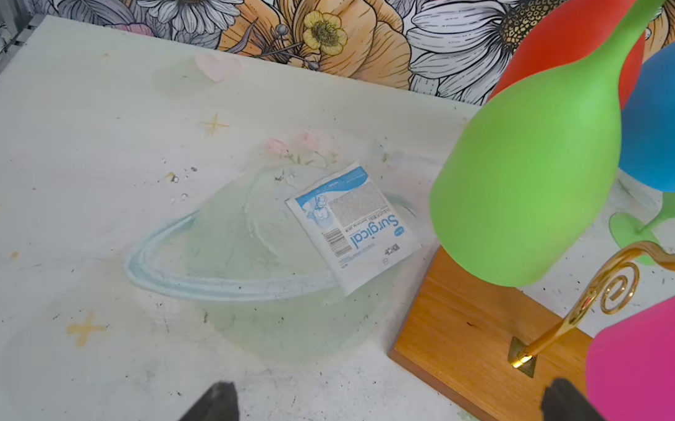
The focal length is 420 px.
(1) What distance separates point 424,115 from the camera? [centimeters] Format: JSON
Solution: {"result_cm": 55.9}
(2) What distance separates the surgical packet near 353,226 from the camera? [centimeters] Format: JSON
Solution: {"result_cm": 42.5}
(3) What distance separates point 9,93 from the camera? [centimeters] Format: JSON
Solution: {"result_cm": 44.6}
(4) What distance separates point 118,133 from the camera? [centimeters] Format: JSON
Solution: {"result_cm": 44.3}
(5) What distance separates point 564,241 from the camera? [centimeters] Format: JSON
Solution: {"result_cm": 19.4}
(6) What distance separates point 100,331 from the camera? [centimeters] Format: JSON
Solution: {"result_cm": 34.2}
